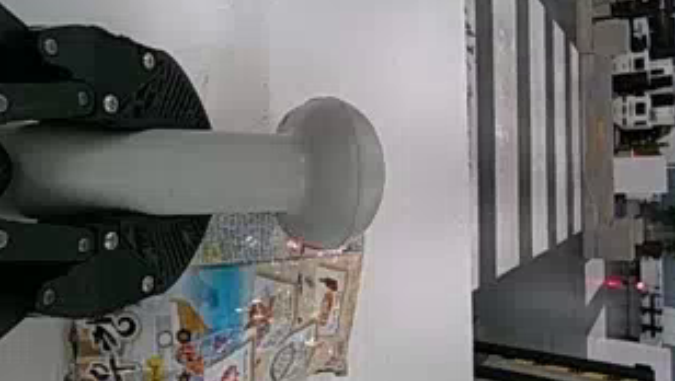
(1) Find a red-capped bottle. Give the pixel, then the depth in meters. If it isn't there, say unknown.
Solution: unknown
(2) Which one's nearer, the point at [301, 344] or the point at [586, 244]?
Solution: point at [301, 344]
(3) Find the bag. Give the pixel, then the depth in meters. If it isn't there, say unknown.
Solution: [242, 340], 0.24 metres
